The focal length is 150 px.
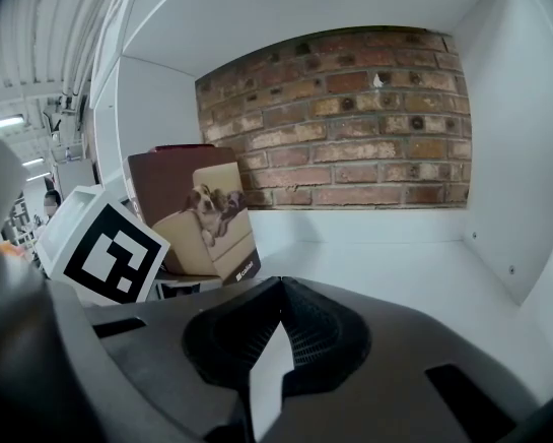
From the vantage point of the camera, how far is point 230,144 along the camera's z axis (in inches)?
17.61

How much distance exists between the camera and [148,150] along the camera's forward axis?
0.834 ft

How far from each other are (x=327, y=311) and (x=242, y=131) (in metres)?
0.487

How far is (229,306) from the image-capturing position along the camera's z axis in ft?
0.232

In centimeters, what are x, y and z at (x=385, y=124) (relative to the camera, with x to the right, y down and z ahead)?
(26.0, -22.5, 27.5)

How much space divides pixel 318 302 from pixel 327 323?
0.040 feet

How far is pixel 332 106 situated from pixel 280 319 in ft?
1.397

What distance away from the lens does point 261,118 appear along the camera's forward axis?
37.7 cm

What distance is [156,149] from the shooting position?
231mm

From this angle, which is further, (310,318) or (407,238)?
(407,238)

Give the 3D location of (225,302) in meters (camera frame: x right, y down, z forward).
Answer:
(-0.026, 0.042, 0.074)

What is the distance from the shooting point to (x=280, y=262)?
0.330 metres

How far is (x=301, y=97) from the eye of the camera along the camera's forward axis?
1.036ft

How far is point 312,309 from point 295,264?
0.246 meters

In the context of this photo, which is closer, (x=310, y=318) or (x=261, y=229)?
(x=310, y=318)

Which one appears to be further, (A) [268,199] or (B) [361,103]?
(A) [268,199]

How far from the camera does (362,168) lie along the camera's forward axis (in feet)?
1.115
